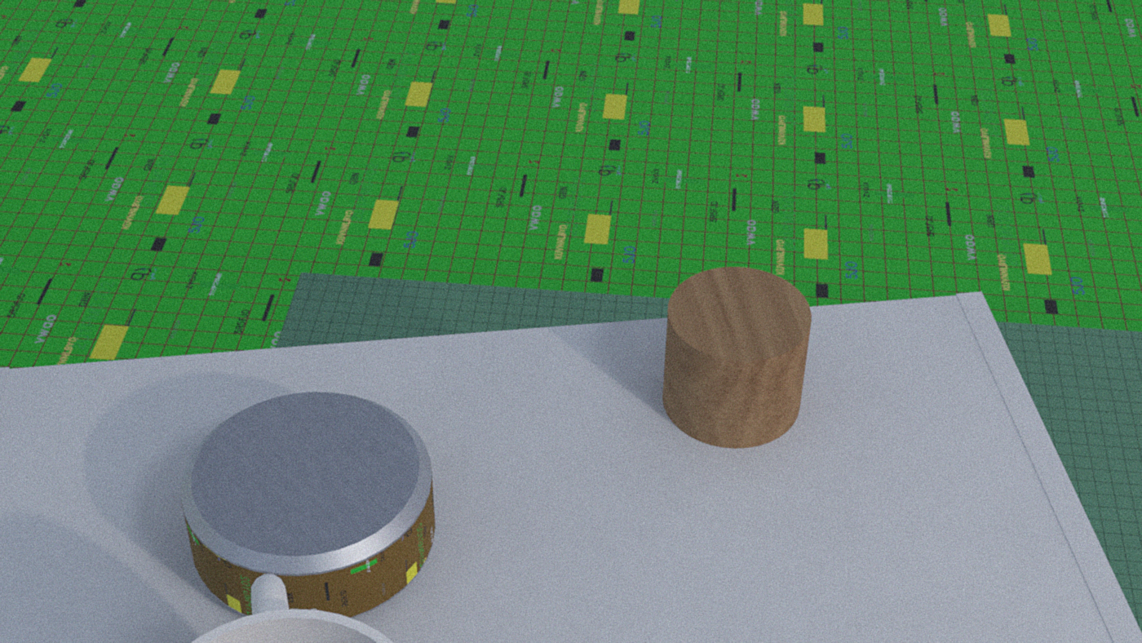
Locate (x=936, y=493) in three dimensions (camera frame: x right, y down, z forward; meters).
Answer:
(0.133, 0.063, 0.632)

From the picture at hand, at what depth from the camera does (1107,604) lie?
59.3 cm

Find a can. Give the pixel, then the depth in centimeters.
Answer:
(311, 503), 57.8 centimeters

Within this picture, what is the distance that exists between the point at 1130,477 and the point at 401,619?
679 millimetres

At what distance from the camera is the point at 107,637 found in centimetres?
57.9

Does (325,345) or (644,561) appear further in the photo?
(325,345)

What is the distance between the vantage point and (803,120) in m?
2.486

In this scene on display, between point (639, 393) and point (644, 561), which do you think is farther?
point (639, 393)

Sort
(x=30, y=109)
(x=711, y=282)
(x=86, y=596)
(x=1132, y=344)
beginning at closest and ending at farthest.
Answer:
(x=86, y=596) → (x=711, y=282) → (x=1132, y=344) → (x=30, y=109)

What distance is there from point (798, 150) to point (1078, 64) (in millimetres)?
497

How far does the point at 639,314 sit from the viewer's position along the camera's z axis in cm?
123.6

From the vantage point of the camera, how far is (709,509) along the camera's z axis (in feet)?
2.049

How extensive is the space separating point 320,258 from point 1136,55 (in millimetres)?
1280

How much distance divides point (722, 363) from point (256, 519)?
17.3 centimetres

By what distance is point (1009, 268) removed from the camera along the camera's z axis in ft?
7.350

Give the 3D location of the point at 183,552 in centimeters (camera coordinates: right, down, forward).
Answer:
(-13.6, 8.1, 60.7)

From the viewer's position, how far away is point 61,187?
2.351 meters

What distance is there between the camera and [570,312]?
4.060ft
